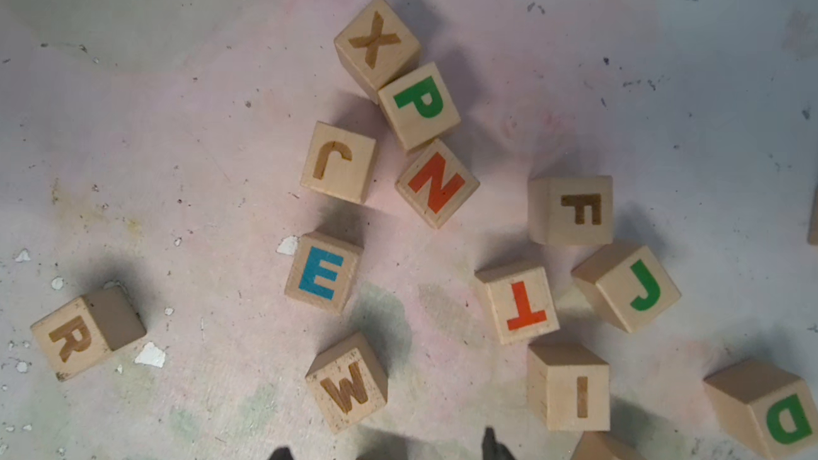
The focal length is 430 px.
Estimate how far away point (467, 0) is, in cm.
22.5
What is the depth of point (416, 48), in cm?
19.7
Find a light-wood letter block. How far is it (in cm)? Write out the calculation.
Pixel: (94, 324)
Edges: (71, 301), (103, 358)
Span in pixels = √((103 − 71)² + (358 − 301)²) = 65 px
Real span ≈ 2.9 cm
Distance = focal length × real span / span in pixels = 430 × 2.9 / 65 = 19.2 cm
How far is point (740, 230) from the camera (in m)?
0.226
